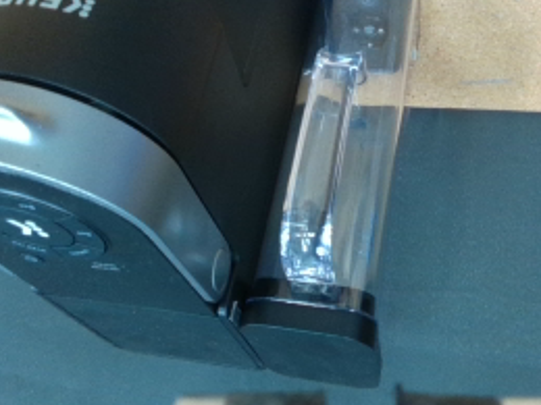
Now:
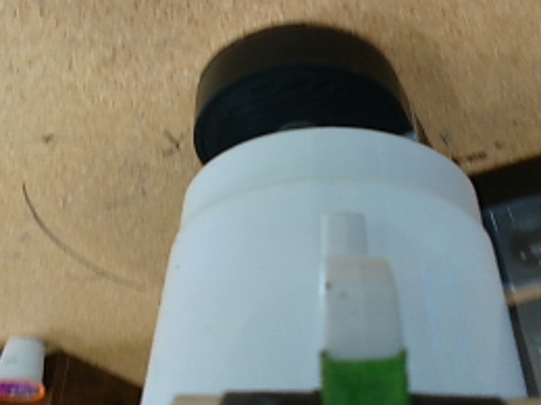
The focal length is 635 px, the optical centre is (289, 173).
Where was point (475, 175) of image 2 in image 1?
out of view
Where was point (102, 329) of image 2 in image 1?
out of view
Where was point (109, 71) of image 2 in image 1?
out of view
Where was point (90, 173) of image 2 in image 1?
out of view
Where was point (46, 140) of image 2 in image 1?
out of view
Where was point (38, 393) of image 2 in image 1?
out of view
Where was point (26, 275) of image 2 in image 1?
out of view
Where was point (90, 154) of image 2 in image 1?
out of view
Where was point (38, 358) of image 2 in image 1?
out of view
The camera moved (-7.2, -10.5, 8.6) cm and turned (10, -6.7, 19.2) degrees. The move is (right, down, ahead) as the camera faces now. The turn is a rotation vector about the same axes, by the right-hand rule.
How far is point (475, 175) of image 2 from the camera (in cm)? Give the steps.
Match in image 1: out of view, so can't triangulate
Estimated depth ≈ 42.9 cm
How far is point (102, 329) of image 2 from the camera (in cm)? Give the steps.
Match in image 1: out of view, so can't triangulate
Estimated depth ≈ 60.0 cm
